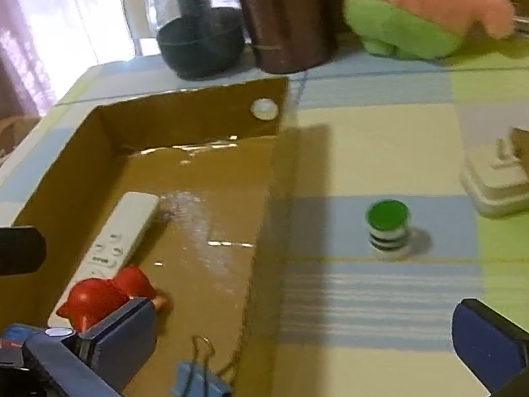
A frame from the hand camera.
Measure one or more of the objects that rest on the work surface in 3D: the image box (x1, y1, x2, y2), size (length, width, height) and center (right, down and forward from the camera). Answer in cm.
green and white jar: [366, 200, 413, 261], [2.9, 2.6, 3.0], [8.9, 2.5, 35.1] cm

